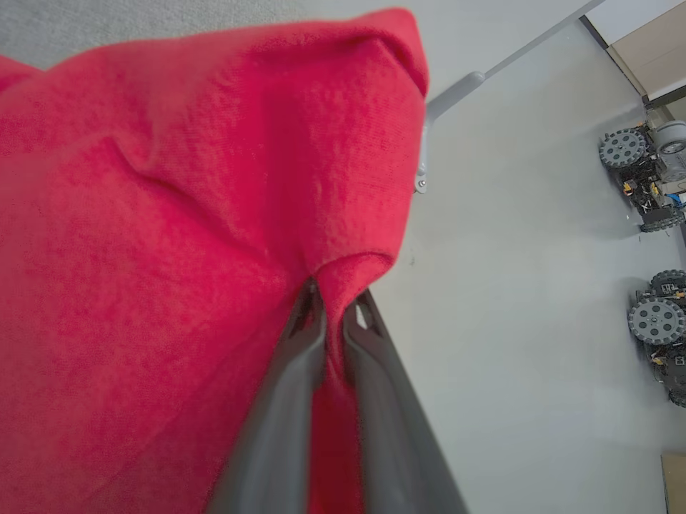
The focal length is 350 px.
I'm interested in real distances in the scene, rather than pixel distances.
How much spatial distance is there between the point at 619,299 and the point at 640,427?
1.842 ft

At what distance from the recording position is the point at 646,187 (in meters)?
2.020

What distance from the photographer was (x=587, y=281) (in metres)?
1.555

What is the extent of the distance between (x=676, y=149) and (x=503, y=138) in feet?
3.766

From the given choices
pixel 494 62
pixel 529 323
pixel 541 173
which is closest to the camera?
pixel 494 62

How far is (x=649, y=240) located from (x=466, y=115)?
5.780 ft

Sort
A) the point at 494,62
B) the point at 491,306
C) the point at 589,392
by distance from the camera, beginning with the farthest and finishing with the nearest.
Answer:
the point at 589,392
the point at 491,306
the point at 494,62

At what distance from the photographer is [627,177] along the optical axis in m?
2.018

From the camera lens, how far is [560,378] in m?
1.247

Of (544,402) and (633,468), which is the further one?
(633,468)

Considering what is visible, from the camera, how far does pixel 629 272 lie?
6.129 ft

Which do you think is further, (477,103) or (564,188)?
(564,188)

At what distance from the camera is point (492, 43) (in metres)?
0.667

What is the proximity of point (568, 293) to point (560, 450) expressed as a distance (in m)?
0.576

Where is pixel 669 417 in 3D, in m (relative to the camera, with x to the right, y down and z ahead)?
(1.616, 0.795, 1.781)

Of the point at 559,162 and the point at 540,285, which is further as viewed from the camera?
the point at 559,162

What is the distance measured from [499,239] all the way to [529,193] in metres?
0.359

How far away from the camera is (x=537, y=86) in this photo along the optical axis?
1743mm

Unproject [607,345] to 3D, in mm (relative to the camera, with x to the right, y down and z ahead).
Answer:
(1107, 373, 1527)

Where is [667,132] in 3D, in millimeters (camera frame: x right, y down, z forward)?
(1640, -631, 1819)

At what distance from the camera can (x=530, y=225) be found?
53.77 inches

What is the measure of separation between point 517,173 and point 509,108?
31.2 centimetres

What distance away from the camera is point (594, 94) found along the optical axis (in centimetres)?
228.0
